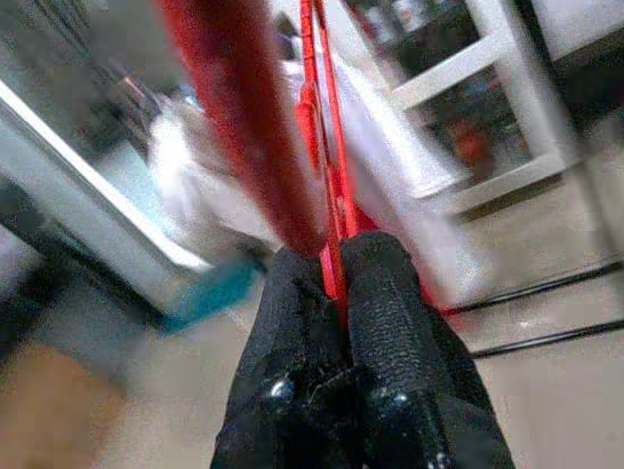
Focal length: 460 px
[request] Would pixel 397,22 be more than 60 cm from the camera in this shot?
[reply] Yep.
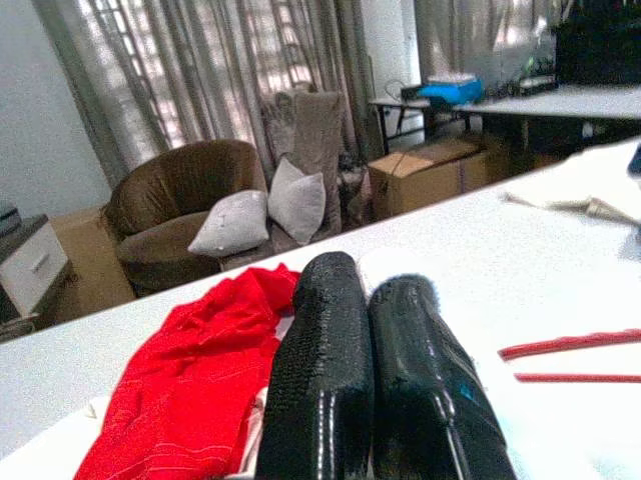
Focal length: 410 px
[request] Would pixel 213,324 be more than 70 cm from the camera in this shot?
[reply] Nope.
